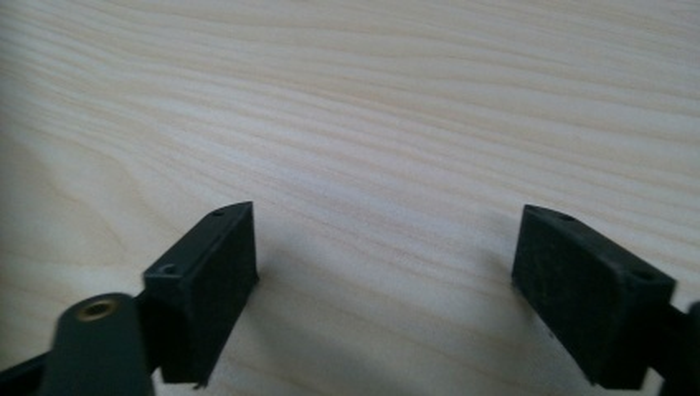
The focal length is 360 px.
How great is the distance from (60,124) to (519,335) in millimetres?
168

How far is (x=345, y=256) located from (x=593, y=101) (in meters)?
0.11

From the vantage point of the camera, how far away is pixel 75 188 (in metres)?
0.12

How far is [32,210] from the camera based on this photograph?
113 millimetres

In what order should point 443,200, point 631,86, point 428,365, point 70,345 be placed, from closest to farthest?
point 70,345, point 428,365, point 443,200, point 631,86

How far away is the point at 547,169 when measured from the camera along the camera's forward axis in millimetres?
120

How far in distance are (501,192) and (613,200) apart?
35mm

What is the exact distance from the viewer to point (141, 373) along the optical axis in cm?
4.5

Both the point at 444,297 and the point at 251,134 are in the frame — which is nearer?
the point at 444,297

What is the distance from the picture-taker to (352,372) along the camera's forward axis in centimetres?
9.0

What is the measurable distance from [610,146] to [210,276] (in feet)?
0.44

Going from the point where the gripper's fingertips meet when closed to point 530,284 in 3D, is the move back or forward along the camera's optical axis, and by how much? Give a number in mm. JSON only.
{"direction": "back", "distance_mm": 27}

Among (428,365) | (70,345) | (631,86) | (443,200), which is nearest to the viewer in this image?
(70,345)

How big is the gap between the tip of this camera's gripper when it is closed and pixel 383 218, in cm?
0.2

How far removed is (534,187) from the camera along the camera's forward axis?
0.12m

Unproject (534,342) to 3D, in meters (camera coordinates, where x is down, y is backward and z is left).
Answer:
(0.038, -0.094, -0.048)

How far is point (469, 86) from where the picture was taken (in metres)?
0.14

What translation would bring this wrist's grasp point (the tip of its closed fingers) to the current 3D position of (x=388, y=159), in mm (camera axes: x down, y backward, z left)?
(-20, -11, -5)

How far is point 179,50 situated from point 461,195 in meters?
0.13

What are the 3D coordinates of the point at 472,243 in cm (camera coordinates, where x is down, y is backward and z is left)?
(1.4, -10.7, -3.7)

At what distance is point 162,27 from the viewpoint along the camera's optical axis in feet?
0.52

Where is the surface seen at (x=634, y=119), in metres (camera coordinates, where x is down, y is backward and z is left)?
(-0.029, -0.131, -0.105)

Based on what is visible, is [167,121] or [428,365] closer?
[428,365]

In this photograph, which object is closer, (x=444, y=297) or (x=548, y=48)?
(x=444, y=297)

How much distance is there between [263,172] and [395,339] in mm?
67

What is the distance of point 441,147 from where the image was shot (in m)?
0.12

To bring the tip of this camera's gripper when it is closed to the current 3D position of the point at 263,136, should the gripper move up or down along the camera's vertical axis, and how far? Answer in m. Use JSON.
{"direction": "up", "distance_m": 0.029}
